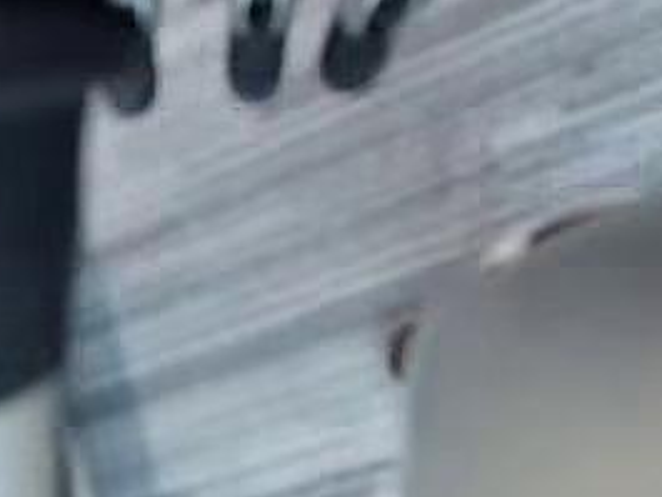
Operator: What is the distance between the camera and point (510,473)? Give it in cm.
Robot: 6.6cm.
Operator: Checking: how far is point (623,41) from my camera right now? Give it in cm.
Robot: 63.9cm.
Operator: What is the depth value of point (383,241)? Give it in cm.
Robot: 63.2cm.
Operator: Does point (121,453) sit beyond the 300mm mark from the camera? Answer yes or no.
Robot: Yes.
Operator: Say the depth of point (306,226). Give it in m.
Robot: 0.644m.
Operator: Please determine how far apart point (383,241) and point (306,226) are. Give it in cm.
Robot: 6.4cm.
